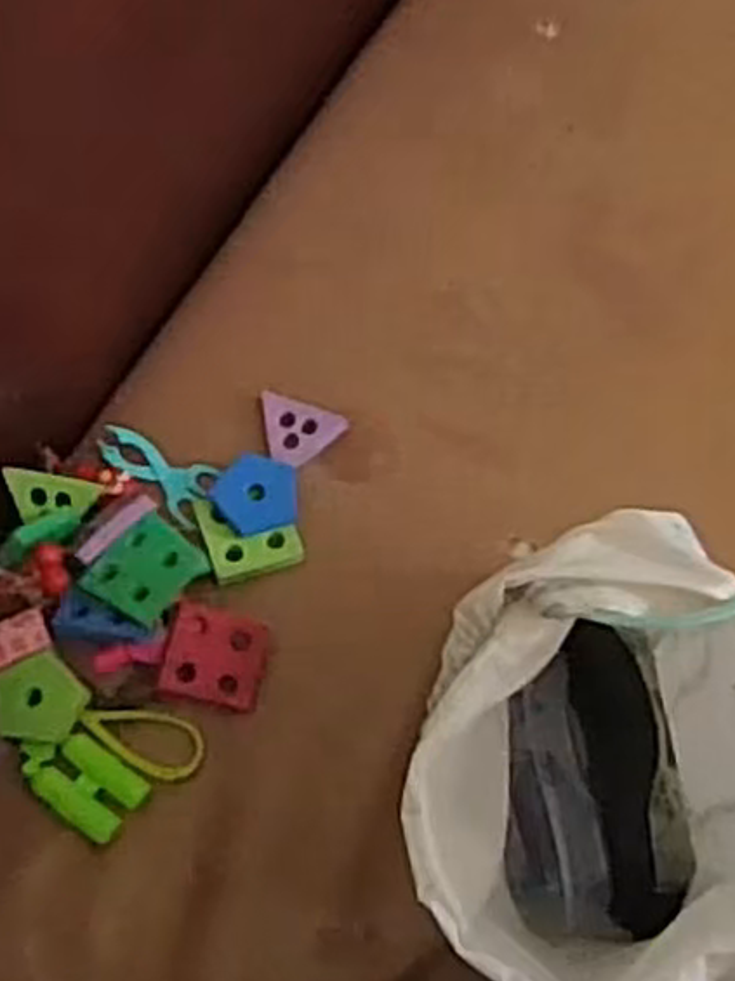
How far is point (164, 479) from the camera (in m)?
0.714
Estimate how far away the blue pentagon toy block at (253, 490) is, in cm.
71.8
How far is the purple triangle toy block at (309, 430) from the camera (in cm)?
73.6
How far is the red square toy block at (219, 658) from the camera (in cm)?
68.5
